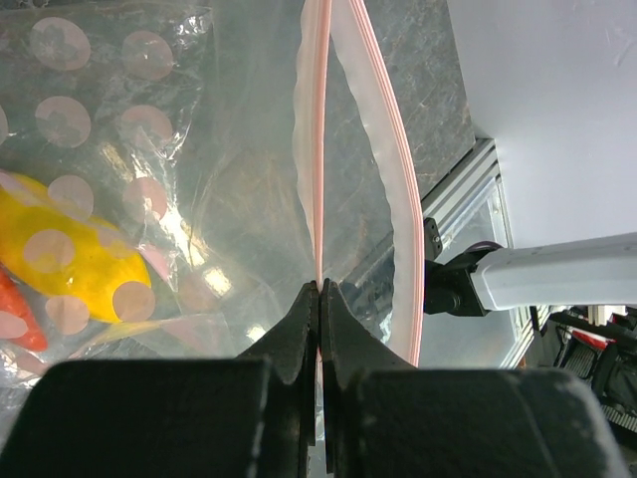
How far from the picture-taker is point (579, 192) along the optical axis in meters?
0.645

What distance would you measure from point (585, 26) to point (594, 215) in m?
0.309

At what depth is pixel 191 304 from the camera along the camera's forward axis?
37.7cm

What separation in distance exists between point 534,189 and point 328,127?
45.3 centimetres

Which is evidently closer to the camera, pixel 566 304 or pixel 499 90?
pixel 566 304

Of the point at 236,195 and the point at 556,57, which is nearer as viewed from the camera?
the point at 236,195

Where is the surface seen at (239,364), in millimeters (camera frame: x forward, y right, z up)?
(34, -7, -11)

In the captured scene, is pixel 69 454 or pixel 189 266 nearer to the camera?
pixel 69 454

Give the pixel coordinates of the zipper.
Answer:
[320,149]

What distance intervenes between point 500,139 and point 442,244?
0.733 feet

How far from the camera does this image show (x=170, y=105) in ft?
1.079

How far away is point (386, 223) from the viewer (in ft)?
1.781

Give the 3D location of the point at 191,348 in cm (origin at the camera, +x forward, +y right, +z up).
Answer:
(38.5, -13.1, -10.6)

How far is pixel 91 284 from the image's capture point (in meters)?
0.286

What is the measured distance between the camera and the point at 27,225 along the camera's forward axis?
0.264m

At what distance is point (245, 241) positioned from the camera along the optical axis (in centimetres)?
40.2

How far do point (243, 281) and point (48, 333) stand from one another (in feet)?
0.573

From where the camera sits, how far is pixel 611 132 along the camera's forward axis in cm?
55.3
